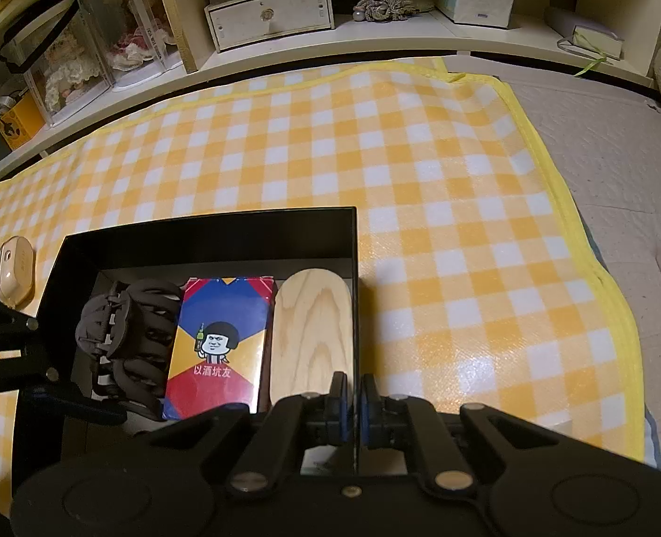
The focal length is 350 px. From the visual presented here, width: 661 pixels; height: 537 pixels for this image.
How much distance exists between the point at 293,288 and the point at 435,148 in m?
0.160

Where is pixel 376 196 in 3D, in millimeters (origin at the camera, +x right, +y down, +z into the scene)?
(33, -52, 250)

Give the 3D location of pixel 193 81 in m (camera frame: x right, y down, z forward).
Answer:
(-0.189, -0.258, 0.404)

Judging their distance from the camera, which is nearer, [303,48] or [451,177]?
[451,177]

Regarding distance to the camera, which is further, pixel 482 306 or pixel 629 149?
pixel 629 149

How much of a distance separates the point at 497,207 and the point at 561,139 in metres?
0.160

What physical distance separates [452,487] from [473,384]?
135mm

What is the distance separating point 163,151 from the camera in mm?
305

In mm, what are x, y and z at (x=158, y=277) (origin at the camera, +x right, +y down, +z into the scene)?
(-118, 4, 219)

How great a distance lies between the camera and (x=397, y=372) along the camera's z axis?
0.601ft

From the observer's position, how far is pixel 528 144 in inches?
9.26

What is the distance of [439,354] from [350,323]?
0.053 m

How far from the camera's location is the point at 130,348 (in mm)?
174

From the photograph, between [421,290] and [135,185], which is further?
[135,185]

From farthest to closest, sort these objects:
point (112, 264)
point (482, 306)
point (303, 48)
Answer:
point (303, 48), point (112, 264), point (482, 306)

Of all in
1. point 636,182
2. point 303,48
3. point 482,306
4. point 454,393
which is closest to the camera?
point 454,393

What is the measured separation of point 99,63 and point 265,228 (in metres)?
0.567

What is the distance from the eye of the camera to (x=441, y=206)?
23.7 cm

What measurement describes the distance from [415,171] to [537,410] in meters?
0.186

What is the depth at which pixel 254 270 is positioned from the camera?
0.212m

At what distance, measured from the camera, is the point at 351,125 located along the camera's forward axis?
28.5cm

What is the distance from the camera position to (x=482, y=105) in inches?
10.54

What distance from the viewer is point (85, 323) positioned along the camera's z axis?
0.174 m
